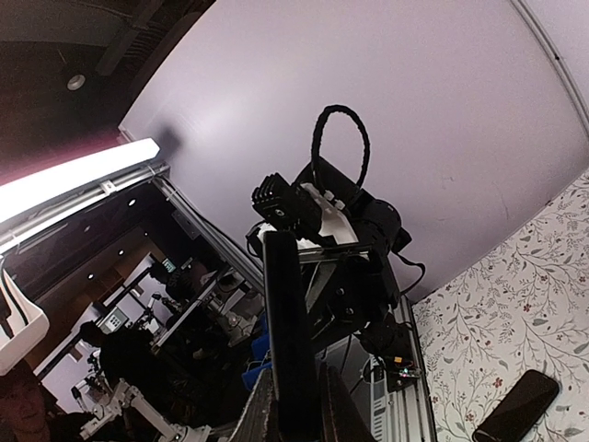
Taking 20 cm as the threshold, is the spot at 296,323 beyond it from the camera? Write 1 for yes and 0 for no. 0
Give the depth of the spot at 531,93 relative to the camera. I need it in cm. 59.2
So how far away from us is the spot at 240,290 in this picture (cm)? 99.0
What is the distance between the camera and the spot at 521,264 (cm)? 57.3
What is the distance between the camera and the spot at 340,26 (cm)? 62.4
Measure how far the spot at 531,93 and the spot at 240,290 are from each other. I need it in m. 1.027
